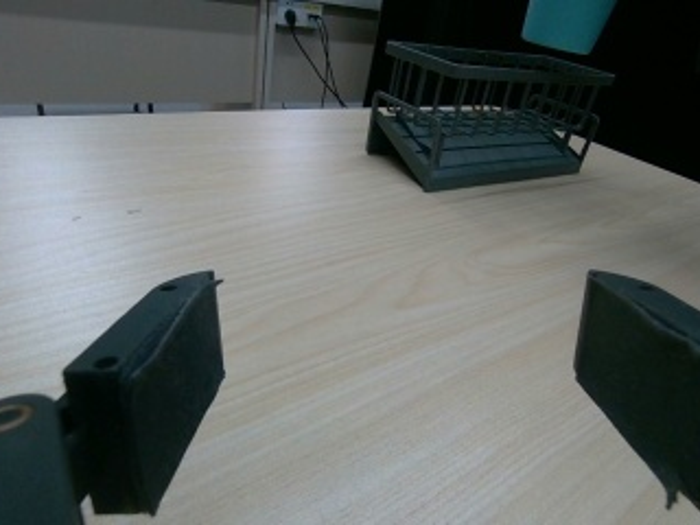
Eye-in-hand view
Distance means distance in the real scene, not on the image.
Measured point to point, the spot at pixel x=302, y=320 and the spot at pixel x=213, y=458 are 87 mm apart.
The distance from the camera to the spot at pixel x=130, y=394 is 63 mm.
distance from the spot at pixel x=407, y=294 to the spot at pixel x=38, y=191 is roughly 248 mm
